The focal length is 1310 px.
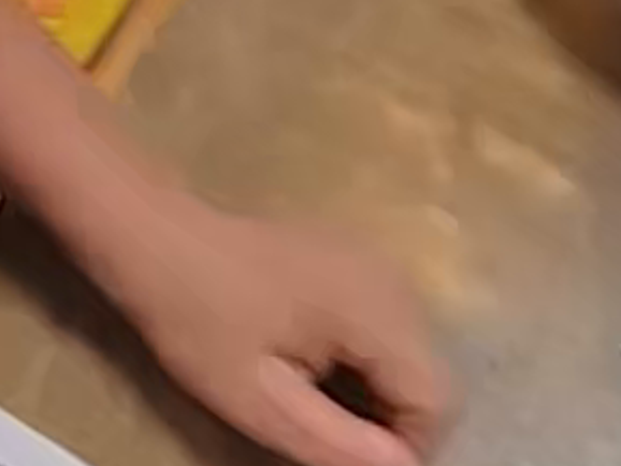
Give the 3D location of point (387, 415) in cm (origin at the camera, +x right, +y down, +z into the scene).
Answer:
(2.3, 5.6, 40.0)

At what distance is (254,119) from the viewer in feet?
1.641

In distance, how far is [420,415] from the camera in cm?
39.7

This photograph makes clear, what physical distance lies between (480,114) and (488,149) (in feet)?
0.048

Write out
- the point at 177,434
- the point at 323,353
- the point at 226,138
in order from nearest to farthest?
the point at 323,353, the point at 177,434, the point at 226,138

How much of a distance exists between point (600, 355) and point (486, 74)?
12.0 cm

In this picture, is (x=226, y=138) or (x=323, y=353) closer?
(x=323, y=353)

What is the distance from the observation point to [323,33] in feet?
1.692

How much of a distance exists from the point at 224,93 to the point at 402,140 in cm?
7.0

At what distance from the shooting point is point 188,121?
0.498 metres

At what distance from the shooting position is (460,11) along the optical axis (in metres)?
0.528

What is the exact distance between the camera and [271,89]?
503 mm

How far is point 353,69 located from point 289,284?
0.413 feet

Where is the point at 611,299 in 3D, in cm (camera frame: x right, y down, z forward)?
(10.5, 2.4, 46.9)

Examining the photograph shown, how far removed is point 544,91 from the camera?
1.672 feet

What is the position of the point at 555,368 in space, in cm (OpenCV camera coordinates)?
(8.4, 4.7, 46.0)

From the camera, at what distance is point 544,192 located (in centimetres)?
49.2

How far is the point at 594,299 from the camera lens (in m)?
0.469

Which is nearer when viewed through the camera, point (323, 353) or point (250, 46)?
point (323, 353)

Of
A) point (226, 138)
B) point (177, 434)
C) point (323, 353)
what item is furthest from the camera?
point (226, 138)

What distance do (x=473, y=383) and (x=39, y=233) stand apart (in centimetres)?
16.2

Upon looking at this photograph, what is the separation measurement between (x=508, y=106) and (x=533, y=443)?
13.2 centimetres

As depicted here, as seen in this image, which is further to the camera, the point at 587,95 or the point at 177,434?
the point at 587,95
